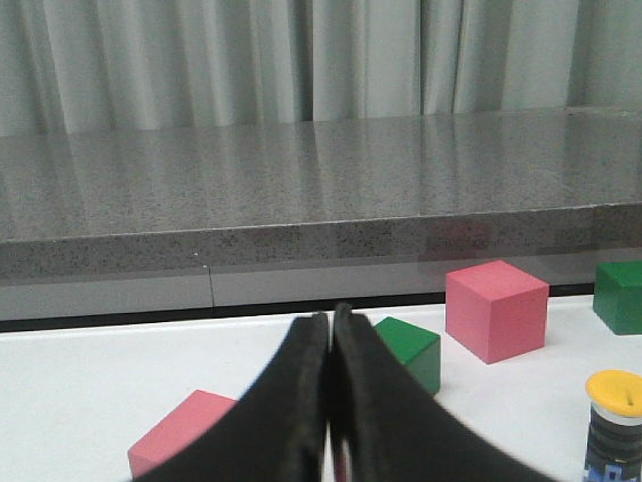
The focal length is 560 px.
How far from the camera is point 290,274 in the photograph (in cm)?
56.2

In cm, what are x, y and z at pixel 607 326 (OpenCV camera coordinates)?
(25.8, 7.7, 50.9)

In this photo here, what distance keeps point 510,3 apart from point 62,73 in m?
0.880

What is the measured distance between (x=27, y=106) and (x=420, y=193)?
0.904 metres

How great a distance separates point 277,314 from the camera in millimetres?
584

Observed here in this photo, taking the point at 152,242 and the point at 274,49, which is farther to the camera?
the point at 274,49

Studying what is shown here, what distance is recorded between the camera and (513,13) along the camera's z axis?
3.576 ft

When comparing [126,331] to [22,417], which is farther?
[126,331]

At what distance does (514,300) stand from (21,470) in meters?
0.383

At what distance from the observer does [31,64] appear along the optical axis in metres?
1.119

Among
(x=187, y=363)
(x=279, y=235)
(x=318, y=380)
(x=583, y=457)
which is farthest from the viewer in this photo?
(x=279, y=235)

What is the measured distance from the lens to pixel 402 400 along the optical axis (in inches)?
3.26

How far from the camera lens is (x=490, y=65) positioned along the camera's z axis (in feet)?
3.663

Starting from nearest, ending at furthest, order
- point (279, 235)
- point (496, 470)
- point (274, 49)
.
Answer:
point (496, 470) < point (279, 235) < point (274, 49)

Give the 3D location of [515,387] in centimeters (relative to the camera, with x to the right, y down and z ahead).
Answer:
(15.1, 11.4, 44.0)

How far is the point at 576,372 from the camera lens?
0.452m

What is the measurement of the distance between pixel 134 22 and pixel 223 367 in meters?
0.808

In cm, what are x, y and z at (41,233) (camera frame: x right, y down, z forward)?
(-27.0, -0.7, 55.0)

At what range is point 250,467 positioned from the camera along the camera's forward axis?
0.065 m

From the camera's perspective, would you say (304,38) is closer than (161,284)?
No

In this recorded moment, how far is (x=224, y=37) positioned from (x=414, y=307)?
737mm

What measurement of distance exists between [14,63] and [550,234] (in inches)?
41.24

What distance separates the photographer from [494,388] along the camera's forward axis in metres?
0.440
